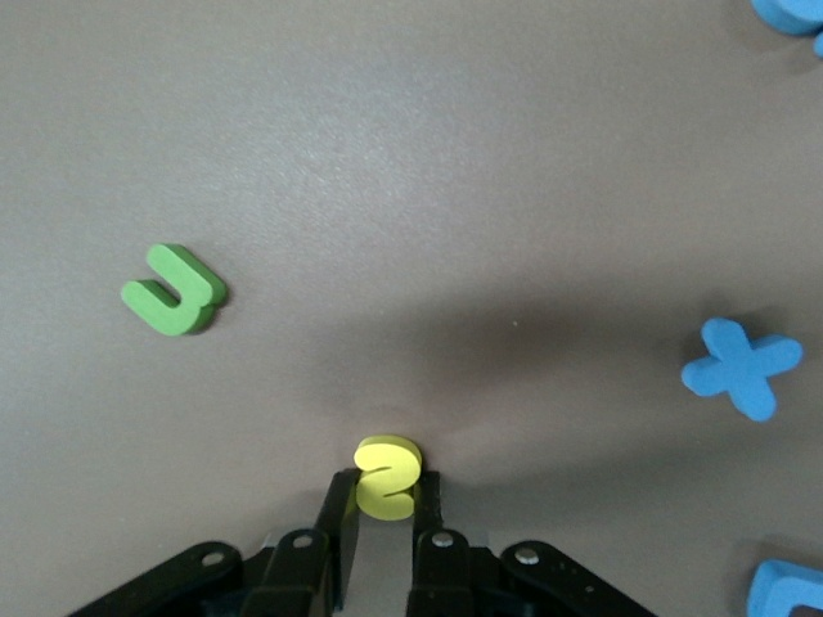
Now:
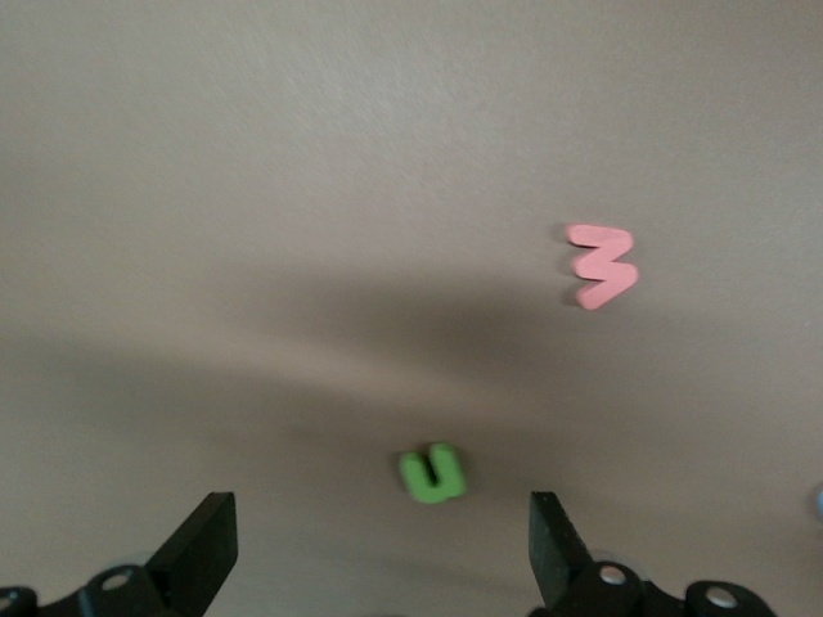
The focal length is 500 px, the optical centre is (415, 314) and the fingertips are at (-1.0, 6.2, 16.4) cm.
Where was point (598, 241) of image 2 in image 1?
out of view
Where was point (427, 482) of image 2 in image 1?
[165, 301]
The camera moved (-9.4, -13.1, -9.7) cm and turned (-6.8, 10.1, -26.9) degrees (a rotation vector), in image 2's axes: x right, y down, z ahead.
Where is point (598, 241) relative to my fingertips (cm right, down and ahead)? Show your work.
Match in image 1: out of view, so can't triangulate
Estimated depth ≈ 20.0 cm
Right of the camera = (x − centre x) × depth ÷ focal length = (598 − 415) × 20.0 ÷ 500 = 7.3 cm
Down from the camera = (y − centre y) × depth ÷ focal length = (241 − 314) × 20.0 ÷ 500 = -2.9 cm
From the fingertips = (right, down, depth) − fingertips = (7.3, -2.9, 20.0) − (-1.0, 6.2, 16.4) = (8.3, -9.1, 3.6) cm
Between the fingers? no
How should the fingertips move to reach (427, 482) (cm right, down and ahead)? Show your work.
Match in image 1: (165, 301)
Lens distortion: small
Corrected for the turn = (165, 301) rotated by (6.8, -10.1, 26.9) degrees = (92, 88)
Parallax in y = 88 − 482 = -394 px
Pixels from centre = 88 − 314 = -226 px
Depth = (focal length × move down − pixels from centre × move ahead) ÷ parallax = (500 × (-13.1) − (-226) × (-9.7)) ÷ (-394) = (-6550 − 2192.2) ÷ (-394) = -8742.2 ÷ (-394) = 22.2 cm
Right of the camera = (x − centre x) × depth ÷ focal length = (427 − 415) × 22.2 ÷ 500 = 0.5 cm
Down from the camera = (y − centre y) × depth ÷ focal length = (482 − 314) × 22.2 ÷ 500 = 7.5 cm
From the fingertips = (right, down, depth) − fingertips = (0.5, 7.5, 22.2) − (-1.0, 6.2, 16.4) = (1.5, 1.3, 5.8) cm
Between the fingers? no
